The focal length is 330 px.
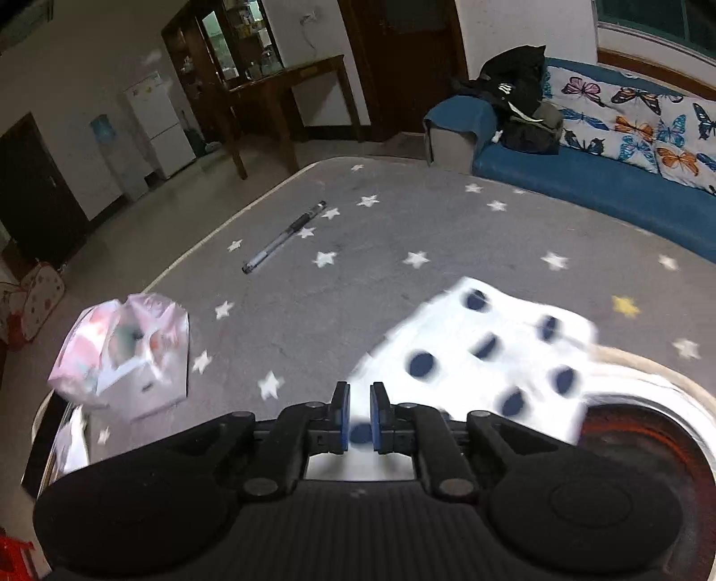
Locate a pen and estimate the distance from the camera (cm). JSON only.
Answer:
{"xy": [284, 237], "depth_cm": 40.3}

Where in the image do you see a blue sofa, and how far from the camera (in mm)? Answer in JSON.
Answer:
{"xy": [582, 179], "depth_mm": 899}

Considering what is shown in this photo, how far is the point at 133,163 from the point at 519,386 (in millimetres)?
4723

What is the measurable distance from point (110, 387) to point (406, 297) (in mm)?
276

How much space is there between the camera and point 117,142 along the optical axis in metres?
3.007

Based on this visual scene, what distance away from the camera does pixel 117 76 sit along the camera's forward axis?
253.7cm

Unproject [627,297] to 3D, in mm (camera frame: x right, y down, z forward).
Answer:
(241, -12, 227)

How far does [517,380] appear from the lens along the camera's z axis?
19.2cm

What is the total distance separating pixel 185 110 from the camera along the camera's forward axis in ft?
11.329

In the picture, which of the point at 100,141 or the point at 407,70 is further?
the point at 100,141

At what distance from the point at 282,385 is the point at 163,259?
224.4cm

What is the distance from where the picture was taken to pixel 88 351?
27.1cm

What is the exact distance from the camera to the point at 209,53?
9.592 ft

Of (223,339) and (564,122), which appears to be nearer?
(223,339)

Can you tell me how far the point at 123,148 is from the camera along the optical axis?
3095 millimetres

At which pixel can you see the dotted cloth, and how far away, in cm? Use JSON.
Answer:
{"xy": [483, 349], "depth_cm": 21.1}

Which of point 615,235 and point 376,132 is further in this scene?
point 376,132

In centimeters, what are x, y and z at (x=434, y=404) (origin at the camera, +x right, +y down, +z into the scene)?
(4.8, 5.8, 20.0)

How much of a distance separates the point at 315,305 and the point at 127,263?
8.723 feet

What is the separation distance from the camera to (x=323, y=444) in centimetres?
9.0
